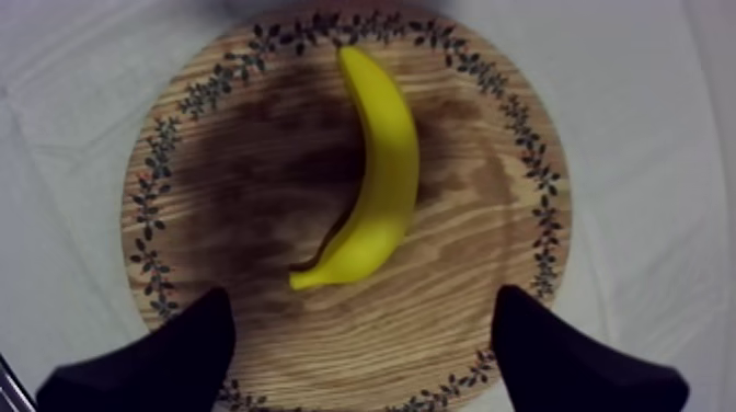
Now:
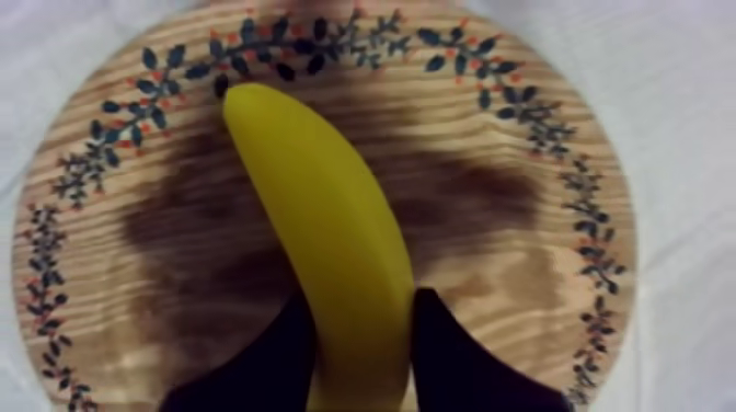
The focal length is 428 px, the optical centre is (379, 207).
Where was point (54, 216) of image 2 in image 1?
[174, 126]
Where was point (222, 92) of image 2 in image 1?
[301, 52]
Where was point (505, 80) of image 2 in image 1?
[460, 50]
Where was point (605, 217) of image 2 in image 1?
[536, 136]
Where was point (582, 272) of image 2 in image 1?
[527, 175]
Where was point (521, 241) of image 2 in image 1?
[481, 151]
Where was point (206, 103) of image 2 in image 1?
[290, 58]
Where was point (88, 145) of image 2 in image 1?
[210, 78]
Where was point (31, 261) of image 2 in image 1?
[147, 159]
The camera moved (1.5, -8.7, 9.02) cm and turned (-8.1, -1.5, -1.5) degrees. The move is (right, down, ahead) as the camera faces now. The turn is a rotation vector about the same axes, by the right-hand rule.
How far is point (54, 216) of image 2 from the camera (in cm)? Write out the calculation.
Match in image 1: (174, 126)
Lens distortion: too large to triangulate
Depth ≈ 13.2 cm
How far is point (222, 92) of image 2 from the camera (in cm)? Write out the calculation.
Match in image 1: (301, 52)
Lens distortion: too large to triangulate
Depth ≈ 13.2 cm
